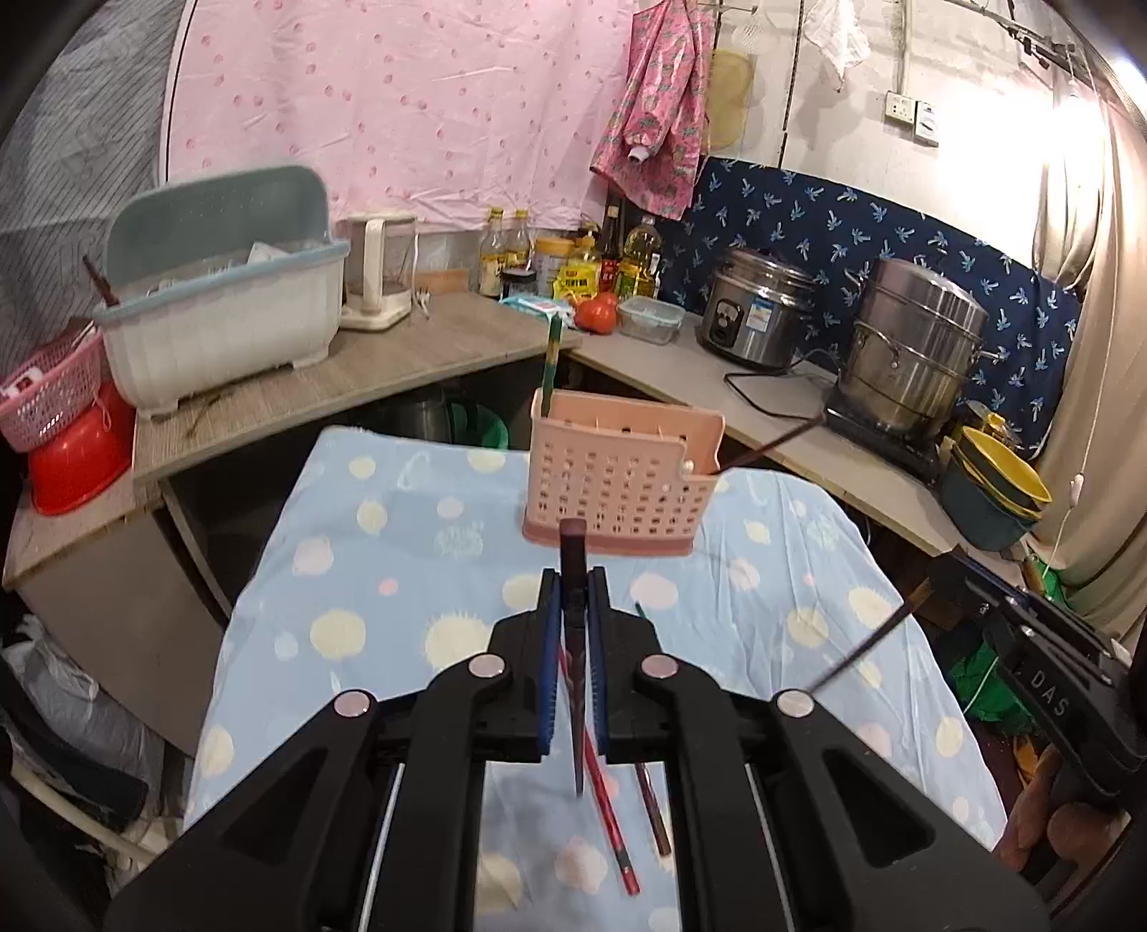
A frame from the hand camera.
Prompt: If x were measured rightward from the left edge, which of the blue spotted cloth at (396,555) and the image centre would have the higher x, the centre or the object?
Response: the centre

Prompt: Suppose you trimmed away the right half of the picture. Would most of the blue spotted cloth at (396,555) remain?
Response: yes

